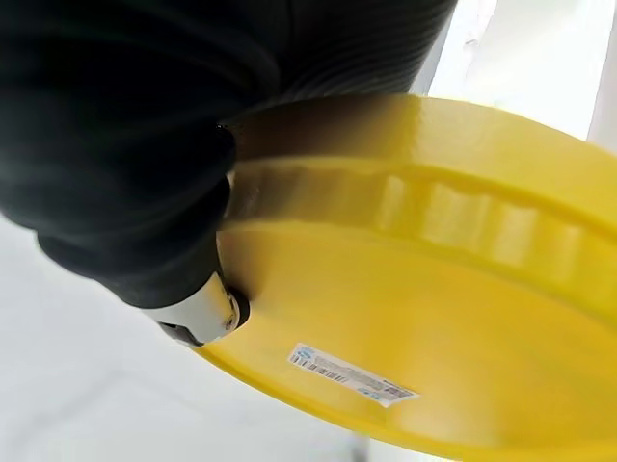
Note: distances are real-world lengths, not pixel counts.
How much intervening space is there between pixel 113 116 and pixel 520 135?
7.9 centimetres

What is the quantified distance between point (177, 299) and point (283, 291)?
4.9 cm

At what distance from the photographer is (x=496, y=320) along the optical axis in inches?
3.60

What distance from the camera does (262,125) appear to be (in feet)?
0.253

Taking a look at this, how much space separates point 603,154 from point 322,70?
0.065 meters

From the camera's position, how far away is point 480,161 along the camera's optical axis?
0.064 m

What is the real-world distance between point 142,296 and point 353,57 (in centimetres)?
7.9

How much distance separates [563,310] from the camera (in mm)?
78

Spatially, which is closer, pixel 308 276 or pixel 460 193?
pixel 460 193

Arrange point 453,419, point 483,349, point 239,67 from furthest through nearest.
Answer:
point 453,419
point 483,349
point 239,67

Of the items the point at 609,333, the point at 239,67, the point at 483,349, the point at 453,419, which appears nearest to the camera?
the point at 239,67

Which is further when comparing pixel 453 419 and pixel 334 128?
pixel 453 419

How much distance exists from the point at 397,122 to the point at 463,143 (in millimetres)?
14

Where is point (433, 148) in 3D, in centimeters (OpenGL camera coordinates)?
(3.0, 2.1, -6.5)

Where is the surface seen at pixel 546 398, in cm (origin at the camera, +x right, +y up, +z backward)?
(10.0, -6.1, -12.0)

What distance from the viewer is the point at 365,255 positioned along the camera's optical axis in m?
0.091

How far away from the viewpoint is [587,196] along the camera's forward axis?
6.2 cm

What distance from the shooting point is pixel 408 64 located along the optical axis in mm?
75

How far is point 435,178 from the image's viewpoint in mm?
63

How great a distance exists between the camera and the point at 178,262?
70 millimetres

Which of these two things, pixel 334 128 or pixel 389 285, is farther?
pixel 389 285

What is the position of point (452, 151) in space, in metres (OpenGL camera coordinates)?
(0.033, 0.020, -0.064)

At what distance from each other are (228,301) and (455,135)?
8.4 centimetres
